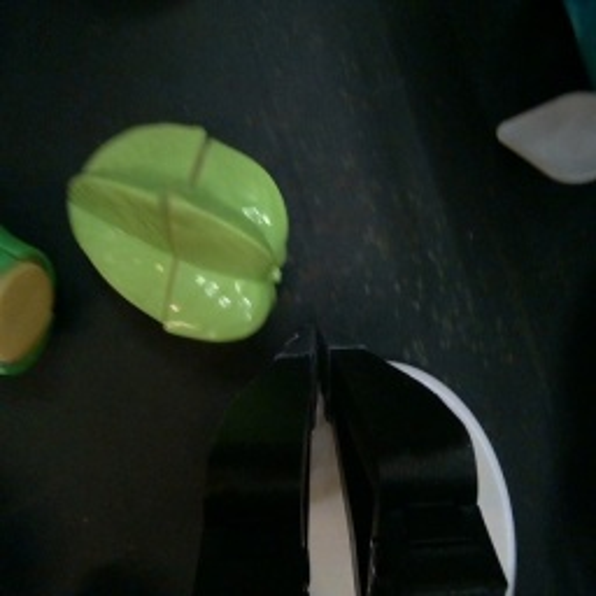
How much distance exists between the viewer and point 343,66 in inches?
5.99

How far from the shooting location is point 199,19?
0.148m

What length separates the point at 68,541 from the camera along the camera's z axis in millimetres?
139

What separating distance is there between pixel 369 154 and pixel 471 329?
70 millimetres

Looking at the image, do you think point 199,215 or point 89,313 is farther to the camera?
point 89,313

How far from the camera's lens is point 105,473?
14.1cm

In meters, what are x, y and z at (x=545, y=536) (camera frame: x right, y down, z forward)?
(0.104, 0.076, 0.153)

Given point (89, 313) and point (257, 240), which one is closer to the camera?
point (257, 240)

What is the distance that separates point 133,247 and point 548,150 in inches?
6.22

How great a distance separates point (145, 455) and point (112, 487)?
0.051ft

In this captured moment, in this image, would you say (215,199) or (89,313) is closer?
(215,199)

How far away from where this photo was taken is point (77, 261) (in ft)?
0.465

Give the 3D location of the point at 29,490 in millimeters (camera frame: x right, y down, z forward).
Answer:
(-103, 55, 138)

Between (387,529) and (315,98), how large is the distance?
0.411ft

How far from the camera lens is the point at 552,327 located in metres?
0.156

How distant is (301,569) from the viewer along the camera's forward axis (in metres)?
0.065

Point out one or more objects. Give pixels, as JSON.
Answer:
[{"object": "plate", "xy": [497, 515]}]

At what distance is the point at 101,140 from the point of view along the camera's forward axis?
0.144 meters
